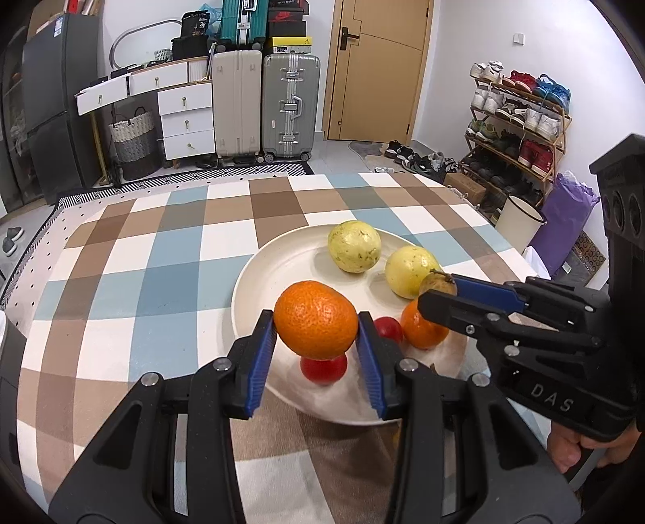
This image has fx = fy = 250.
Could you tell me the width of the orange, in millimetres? ~42 mm
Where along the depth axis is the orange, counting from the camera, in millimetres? ~108 mm
